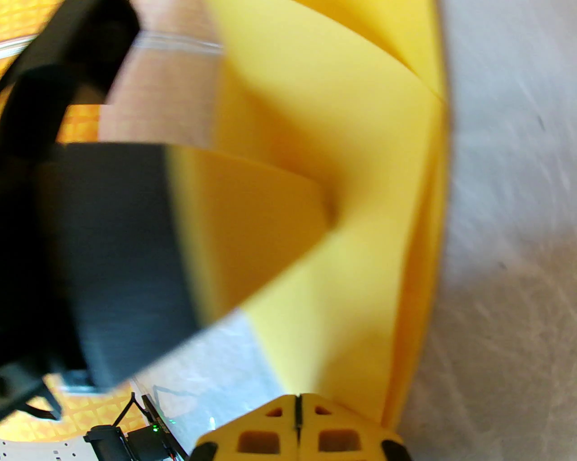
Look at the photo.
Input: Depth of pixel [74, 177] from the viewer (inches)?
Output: 1.9 inches
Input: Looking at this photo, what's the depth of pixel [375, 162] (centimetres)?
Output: 6.6 centimetres
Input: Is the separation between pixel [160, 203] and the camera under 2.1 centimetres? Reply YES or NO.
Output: NO
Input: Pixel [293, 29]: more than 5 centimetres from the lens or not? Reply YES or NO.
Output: YES
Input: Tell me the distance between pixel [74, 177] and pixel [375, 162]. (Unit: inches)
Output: 2.6 inches
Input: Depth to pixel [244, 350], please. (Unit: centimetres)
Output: 12.3 centimetres
